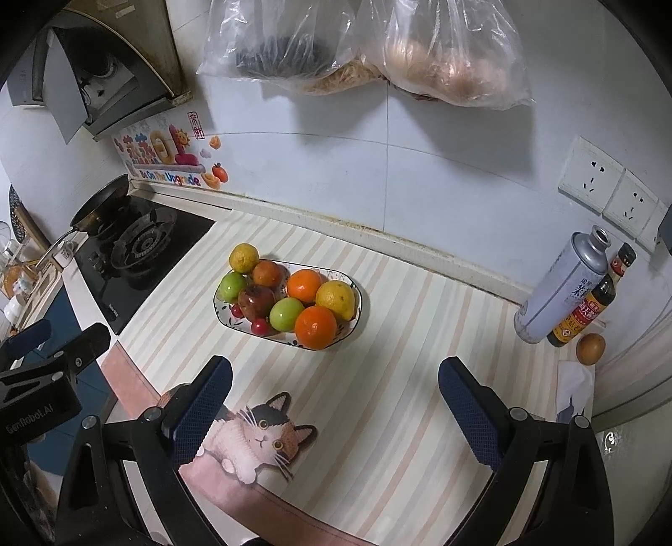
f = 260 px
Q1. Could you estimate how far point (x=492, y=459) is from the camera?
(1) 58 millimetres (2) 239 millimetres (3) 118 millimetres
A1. 1

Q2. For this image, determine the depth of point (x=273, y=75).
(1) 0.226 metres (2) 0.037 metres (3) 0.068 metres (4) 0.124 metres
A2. 1

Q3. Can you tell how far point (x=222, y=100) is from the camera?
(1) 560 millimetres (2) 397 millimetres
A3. 2

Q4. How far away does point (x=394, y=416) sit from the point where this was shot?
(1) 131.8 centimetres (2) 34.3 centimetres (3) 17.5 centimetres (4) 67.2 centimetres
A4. 2

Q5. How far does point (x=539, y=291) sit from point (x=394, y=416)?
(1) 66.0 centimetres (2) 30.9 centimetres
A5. 2

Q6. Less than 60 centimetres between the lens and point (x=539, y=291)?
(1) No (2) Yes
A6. 2

